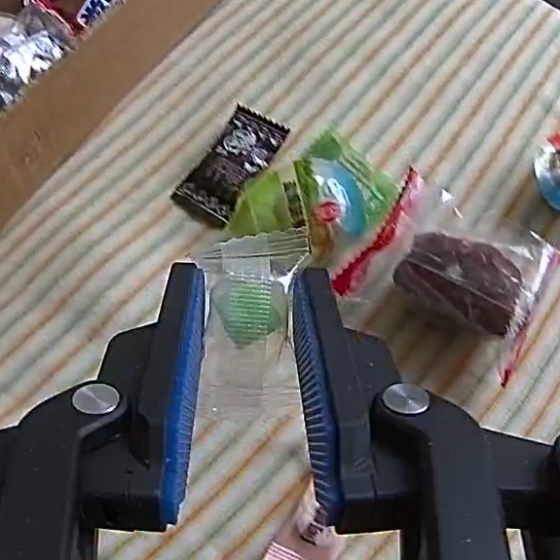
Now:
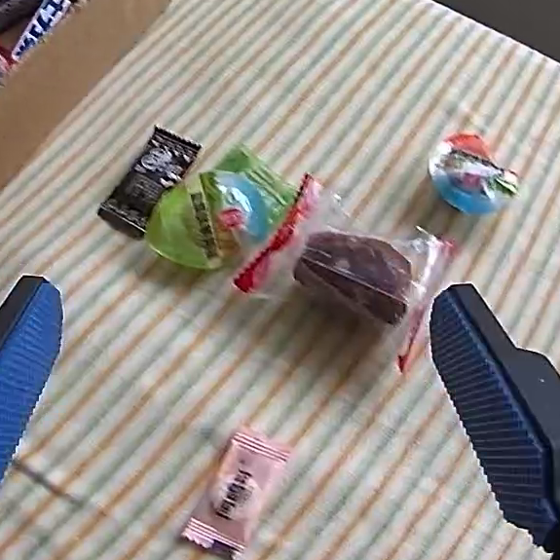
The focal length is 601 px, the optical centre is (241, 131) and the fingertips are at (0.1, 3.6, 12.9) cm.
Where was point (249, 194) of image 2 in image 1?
[346, 185]
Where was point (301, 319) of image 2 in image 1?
[396, 327]
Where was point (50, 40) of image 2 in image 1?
[128, 4]
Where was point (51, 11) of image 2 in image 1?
out of view
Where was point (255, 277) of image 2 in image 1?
[353, 278]
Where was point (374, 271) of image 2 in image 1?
[487, 278]
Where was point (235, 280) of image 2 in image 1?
[331, 282]
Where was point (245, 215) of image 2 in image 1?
[342, 209]
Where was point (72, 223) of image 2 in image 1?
[142, 208]
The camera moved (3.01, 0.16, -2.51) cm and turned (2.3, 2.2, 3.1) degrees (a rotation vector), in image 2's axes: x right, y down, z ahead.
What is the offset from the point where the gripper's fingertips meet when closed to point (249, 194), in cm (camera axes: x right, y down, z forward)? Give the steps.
Same point in image 1: (346, 185)
Lens distortion: small
With the camera's turn undone = (346, 185) rotated by (-2.3, -2.2, -3.1) degrees = (326, 204)
Disparity in x = 326 - 249 = 77 px
Pixels from centre = 326 - 241 = 85 px
Depth = (focal length * move right - pixels from centre * move ahead) / disparity = (601 * 3.01 - 85 * (-2.51)) / 77 = (1809.01 - (-213.35)) / 77 = 2022.36 / 77 = 26.3 cm
Right of the camera = (x - centre x) * depth / focal length = (249 - 241) * 26.3 / 601 = 0.4 cm
Down from the camera = (y - centre y) * depth / focal length = (194 - 131) * 26.3 / 601 = 2.8 cm
From the fingertips = (right, down, depth) - fingertips = (0.4, 2.8, 26.3) - (0.1, 3.6, 12.9) = (0.3, -0.8, 13.4) cm
Between the fingers? no
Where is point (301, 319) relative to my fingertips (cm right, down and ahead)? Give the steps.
Same point in image 1: (396, 327)
Lens distortion: too large to triangulate
Estimated depth: about 23.6 cm
Right of the camera: about 2.4 cm
Down from the camera: about 7.7 cm
From the fingertips = (right, down, depth) - fingertips = (2.4, 7.7, 23.6) - (0.1, 3.6, 12.9) = (2.3, 4.1, 10.7) cm
Between the fingers? no
